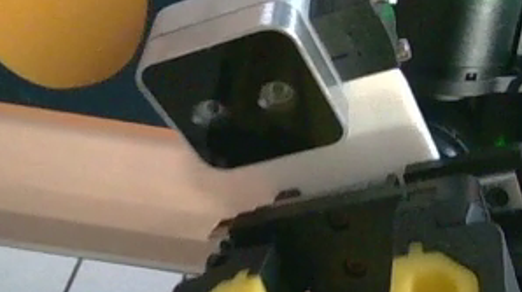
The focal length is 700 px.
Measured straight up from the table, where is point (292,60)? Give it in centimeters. Its height is 35.6cm.
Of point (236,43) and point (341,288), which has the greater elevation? It's point (236,43).
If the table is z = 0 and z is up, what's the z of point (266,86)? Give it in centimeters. It's 34.7cm up.
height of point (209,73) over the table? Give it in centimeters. It's 34.8cm up.
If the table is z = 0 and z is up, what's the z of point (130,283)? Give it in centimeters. Its height is 0.0cm.
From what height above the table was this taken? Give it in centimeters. The camera is at 40.1cm.
